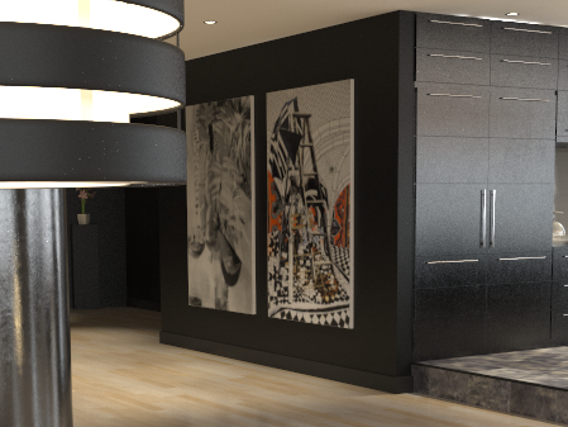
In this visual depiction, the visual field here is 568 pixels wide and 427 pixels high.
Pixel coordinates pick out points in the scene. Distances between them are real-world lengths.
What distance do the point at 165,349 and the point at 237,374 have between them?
72.0 inches

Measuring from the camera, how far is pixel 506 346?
28.7 ft

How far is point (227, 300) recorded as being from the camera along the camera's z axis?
10.1 metres

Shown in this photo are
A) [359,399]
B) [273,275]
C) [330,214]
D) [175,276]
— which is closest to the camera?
[359,399]

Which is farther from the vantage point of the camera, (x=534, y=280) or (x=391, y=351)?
(x=534, y=280)

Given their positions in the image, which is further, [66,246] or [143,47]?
[66,246]

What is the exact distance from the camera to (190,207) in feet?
34.9

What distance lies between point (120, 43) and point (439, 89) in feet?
23.7

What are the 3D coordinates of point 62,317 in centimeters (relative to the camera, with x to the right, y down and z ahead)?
(-79, 37, 394)

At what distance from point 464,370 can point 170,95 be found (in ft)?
22.1

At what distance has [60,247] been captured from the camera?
3932 millimetres

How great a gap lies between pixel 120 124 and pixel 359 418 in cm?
615

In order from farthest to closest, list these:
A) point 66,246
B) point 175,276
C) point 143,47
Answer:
point 175,276
point 66,246
point 143,47

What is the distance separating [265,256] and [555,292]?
243cm

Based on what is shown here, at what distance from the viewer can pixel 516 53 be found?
8.74m

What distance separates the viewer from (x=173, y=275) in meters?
11.0

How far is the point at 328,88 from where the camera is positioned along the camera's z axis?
878 cm

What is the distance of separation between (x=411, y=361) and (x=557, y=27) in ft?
9.43

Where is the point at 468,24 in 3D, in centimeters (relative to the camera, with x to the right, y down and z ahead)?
(134, -135, 844)

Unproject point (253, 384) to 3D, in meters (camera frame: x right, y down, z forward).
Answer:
(-0.24, 1.33, 8.61)

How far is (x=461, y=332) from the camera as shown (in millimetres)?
8464

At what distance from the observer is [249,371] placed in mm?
9269

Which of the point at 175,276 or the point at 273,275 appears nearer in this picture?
the point at 273,275
